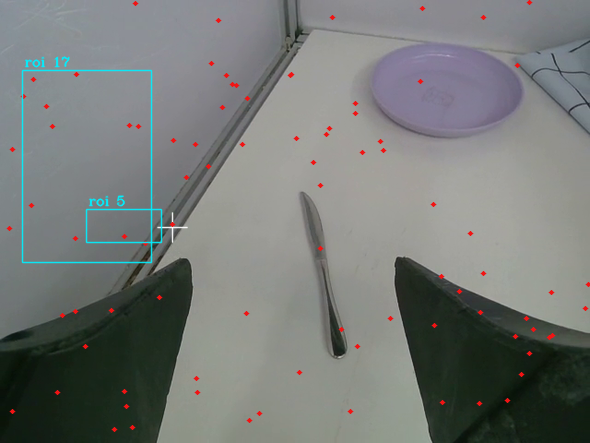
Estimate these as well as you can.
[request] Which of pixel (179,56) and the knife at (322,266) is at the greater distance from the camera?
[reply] pixel (179,56)
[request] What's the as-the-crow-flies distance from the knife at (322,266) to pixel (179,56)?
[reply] 30.1 centimetres
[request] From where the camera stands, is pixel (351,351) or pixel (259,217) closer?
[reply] pixel (351,351)
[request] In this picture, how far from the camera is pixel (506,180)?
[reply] 41.0 centimetres
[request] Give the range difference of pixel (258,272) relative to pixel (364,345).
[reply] 5.0 centimetres
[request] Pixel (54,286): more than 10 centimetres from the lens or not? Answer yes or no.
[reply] yes
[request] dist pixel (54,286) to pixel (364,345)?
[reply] 29.9 centimetres
